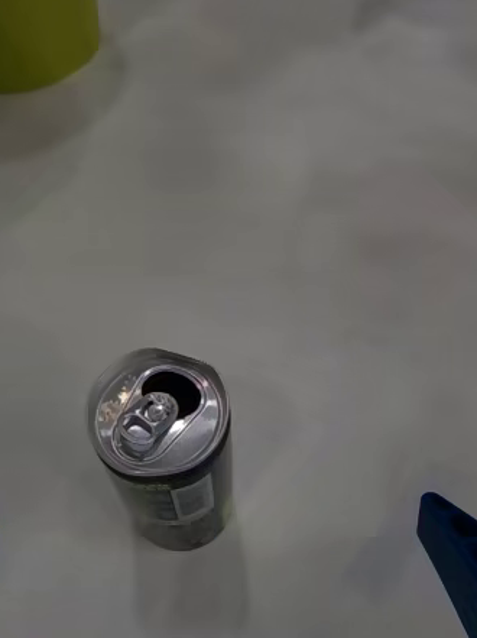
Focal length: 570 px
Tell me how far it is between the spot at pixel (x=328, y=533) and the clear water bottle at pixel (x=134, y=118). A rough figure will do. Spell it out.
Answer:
not in this picture
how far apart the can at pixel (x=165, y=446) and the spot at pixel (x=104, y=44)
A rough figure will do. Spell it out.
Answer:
four hundred seventy-eight millimetres
